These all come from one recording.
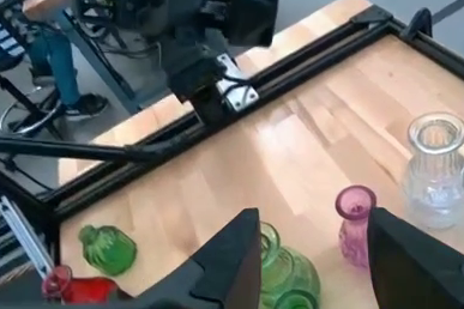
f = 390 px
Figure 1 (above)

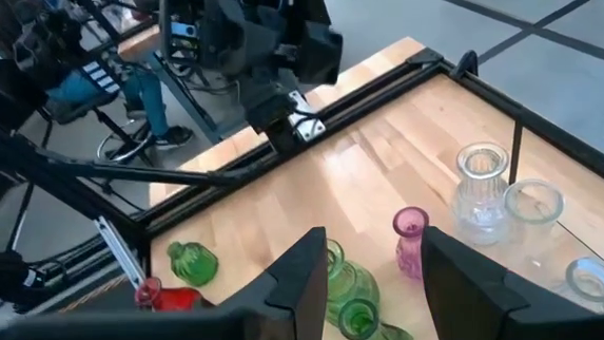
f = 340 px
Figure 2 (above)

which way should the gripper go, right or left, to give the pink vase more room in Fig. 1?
Left.
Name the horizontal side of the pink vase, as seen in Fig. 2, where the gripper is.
Left.
